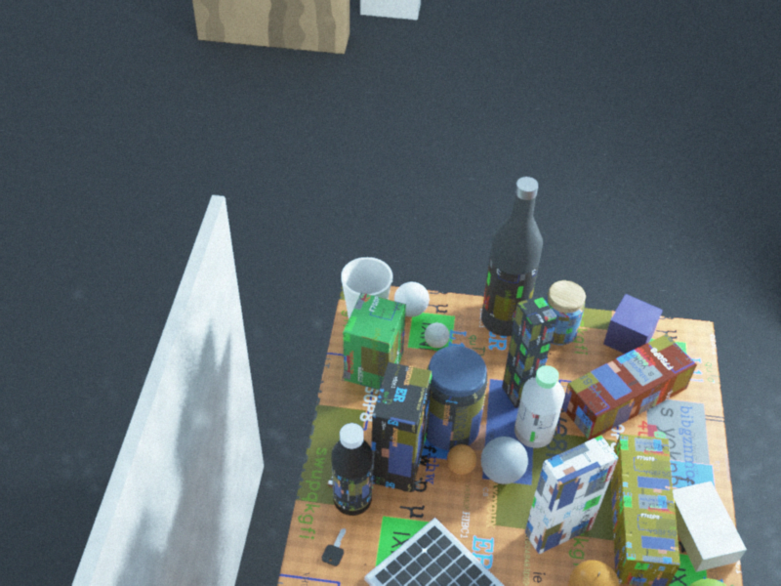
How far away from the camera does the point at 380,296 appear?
4.937 feet

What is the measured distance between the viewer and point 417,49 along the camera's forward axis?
3228 mm

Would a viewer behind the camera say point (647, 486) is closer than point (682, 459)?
Yes

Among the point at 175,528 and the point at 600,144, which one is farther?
the point at 600,144

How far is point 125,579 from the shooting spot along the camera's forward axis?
126.7 centimetres

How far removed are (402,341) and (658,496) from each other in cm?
44.7

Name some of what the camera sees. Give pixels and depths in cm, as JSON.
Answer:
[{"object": "key", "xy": [334, 551], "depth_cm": 133.5}, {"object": "ball", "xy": [462, 459], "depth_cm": 139.2}]

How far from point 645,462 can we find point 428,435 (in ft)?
1.023

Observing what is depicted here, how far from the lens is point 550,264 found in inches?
102.78

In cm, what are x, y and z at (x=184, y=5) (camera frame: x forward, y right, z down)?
(336.4, -71.1, -99.0)

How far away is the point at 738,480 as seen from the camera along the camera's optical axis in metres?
2.193

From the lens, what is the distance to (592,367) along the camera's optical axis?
155.3cm

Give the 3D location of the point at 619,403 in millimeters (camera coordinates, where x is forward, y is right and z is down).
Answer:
(1430, 335, 162)

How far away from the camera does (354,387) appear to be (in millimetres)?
1518

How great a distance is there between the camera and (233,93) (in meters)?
3.055

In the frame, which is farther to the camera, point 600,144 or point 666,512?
point 600,144

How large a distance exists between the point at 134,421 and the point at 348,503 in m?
0.311

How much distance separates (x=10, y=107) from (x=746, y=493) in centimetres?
234.4
